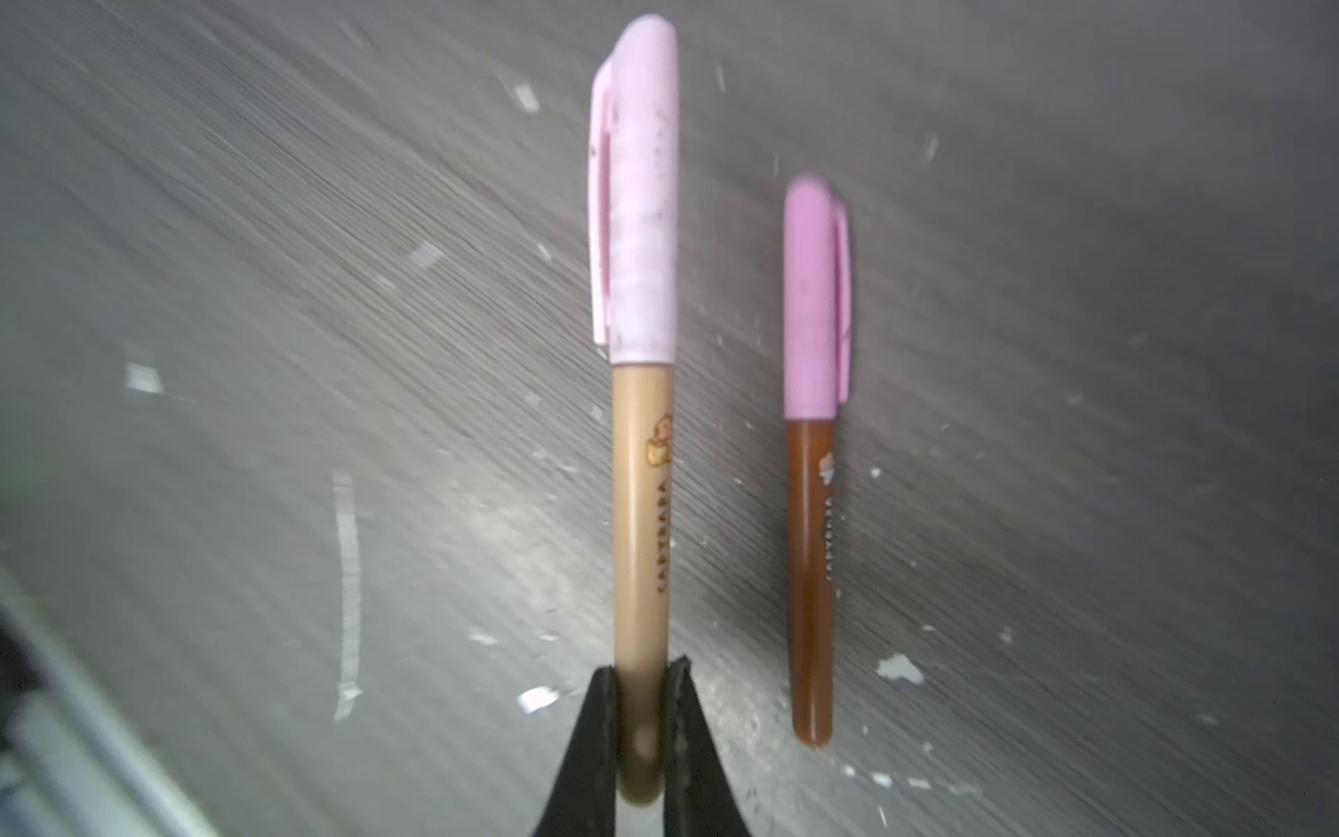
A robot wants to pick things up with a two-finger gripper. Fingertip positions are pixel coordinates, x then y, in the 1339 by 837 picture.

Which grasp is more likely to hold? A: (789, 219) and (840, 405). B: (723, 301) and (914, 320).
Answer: B

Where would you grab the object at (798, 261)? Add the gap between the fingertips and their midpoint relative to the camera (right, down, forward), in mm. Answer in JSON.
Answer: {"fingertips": [[744, 460], [869, 462]], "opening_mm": 33, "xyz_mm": [45, 10, 130]}

